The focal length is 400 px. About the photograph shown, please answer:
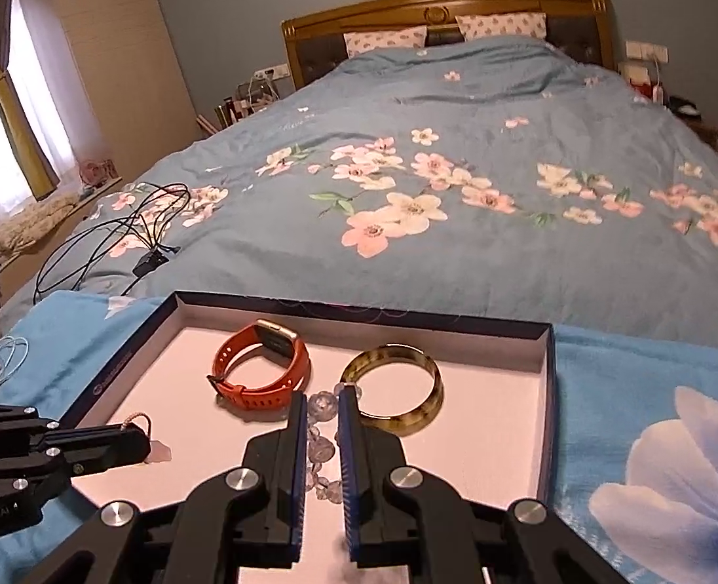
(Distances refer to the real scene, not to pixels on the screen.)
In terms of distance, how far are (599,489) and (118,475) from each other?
0.956 feet

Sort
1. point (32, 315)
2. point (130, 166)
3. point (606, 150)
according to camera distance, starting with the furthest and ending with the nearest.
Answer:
point (130, 166), point (606, 150), point (32, 315)

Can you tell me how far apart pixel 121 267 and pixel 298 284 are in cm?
45.3

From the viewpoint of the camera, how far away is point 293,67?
2.126 metres

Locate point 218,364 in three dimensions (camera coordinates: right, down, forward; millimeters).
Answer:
(-98, 51, 267)

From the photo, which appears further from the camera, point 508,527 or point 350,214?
point 350,214

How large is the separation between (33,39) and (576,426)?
10.448 ft

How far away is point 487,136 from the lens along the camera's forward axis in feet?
2.744

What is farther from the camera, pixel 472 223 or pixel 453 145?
pixel 453 145

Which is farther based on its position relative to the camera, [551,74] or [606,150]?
[551,74]

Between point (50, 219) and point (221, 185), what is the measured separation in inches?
61.10

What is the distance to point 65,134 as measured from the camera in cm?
204.6

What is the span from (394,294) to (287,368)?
0.635 feet

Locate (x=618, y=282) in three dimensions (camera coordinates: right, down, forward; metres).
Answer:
(0.293, -0.012, 0.384)

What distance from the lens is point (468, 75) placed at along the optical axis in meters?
1.407

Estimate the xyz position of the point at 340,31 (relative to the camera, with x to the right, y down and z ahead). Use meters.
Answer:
(-0.068, -1.429, 1.879)

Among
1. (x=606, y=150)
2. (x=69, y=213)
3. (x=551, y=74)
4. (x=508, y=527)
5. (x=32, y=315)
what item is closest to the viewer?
(x=508, y=527)

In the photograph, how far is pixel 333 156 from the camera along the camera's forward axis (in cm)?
72.2

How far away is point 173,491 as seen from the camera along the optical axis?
20.3 centimetres

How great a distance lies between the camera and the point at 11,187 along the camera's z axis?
1.733 m

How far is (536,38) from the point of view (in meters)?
1.432

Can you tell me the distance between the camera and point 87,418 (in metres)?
0.239

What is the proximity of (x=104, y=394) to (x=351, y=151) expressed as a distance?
2.015ft
